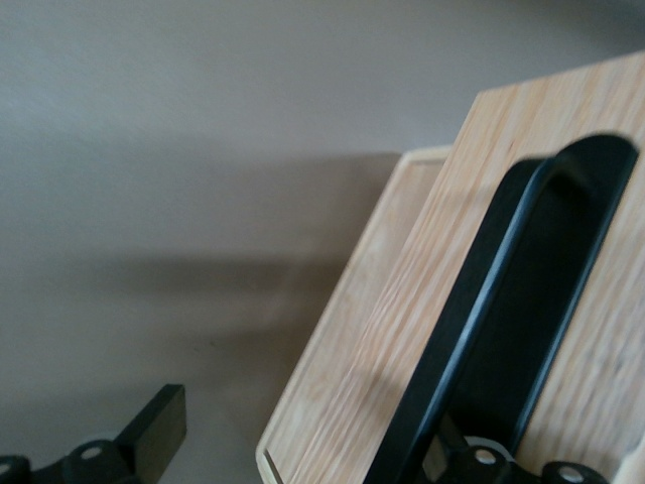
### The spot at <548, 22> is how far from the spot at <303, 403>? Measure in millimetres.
approx 515 mm

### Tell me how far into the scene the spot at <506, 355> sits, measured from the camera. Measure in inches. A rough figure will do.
Somewhere near 5 in.

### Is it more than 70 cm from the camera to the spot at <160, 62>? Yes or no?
No.

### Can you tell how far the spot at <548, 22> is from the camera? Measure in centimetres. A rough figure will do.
It's about 47 cm away.

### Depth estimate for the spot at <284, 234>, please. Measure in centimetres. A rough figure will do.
36 cm or so.

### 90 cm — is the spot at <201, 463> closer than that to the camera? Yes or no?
Yes.

